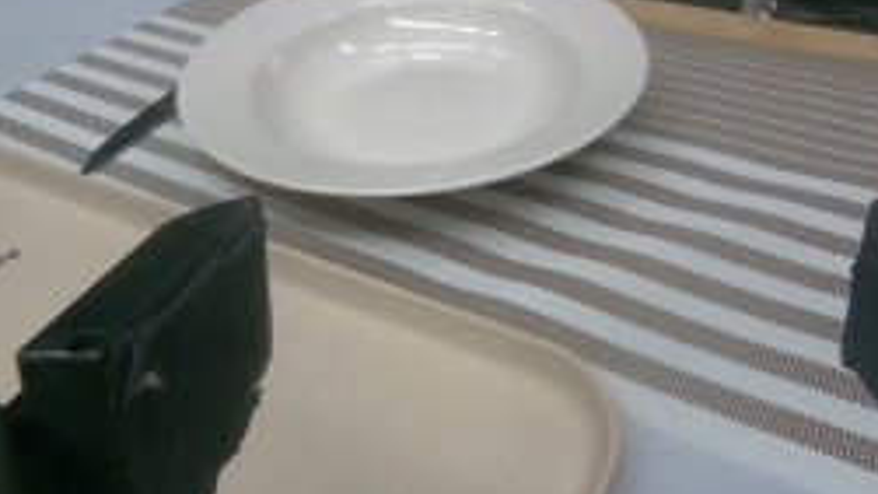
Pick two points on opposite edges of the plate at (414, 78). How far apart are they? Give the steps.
Real size ≈ 20.7 cm
Opposite edges: (179, 107), (644, 52)
Size in the image = √((644 - 179)² + (107 - 52)²) = 468 px
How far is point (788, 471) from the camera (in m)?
0.218
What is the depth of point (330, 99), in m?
0.378
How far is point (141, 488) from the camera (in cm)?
6.5
